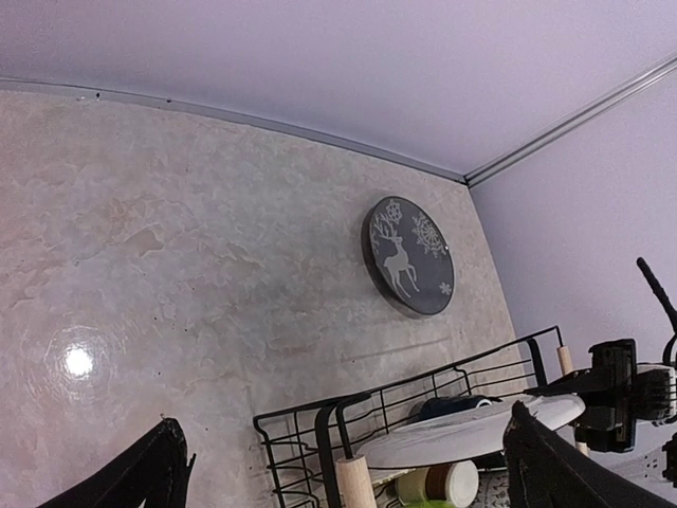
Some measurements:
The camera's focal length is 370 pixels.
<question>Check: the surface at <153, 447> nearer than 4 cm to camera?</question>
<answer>No.</answer>
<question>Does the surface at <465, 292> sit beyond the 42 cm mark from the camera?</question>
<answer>Yes.</answer>
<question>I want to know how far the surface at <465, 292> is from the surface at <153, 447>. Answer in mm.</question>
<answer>About 713 mm.</answer>
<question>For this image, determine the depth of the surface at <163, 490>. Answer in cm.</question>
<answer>About 7.9 cm.</answer>
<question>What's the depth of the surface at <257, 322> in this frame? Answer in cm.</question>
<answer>About 41.6 cm.</answer>
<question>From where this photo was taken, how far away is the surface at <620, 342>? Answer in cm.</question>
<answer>About 26.1 cm.</answer>
